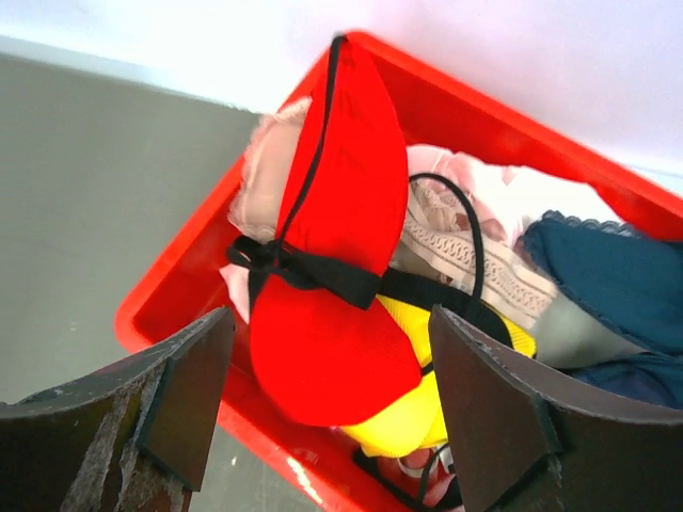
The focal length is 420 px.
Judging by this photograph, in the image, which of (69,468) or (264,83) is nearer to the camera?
(69,468)

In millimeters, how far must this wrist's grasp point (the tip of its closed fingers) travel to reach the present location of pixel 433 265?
116

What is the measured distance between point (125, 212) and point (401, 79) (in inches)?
10.78

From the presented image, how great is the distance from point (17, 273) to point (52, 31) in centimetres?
25.4

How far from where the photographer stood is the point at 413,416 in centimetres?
24.8

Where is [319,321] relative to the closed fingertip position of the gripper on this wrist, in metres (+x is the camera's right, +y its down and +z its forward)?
(-0.010, 0.019, 0.113)

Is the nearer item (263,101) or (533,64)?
(533,64)

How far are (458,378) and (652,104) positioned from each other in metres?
0.322

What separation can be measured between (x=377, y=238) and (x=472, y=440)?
0.461 ft

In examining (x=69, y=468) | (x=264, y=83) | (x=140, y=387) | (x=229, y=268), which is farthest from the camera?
(x=264, y=83)

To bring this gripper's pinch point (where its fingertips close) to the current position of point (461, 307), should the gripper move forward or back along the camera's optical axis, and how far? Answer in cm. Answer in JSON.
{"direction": "forward", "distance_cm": 8.6}

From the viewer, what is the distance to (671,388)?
21.8 cm

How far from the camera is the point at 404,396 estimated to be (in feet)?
0.808

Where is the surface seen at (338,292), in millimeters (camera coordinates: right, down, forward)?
(-1, 19, 236)

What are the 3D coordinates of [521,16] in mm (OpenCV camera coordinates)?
(119, -161, 274)

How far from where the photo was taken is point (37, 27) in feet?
1.406

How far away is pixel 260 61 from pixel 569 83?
0.264 meters

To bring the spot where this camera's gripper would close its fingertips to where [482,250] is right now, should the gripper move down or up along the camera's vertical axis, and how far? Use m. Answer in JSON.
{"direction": "up", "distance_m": 0.026}

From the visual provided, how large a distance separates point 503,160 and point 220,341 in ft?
0.922

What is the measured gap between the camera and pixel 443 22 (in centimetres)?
29.5

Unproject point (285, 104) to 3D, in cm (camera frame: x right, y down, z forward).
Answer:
(-4.2, -11.6, 31.1)

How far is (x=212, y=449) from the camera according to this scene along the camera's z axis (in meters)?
0.330

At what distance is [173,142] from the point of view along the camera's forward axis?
0.405m

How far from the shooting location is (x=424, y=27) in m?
0.302

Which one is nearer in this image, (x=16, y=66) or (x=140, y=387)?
(x=140, y=387)

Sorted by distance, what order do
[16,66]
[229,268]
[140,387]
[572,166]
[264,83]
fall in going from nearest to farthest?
1. [140,387]
2. [572,166]
3. [229,268]
4. [264,83]
5. [16,66]

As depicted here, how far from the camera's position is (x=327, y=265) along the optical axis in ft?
0.790
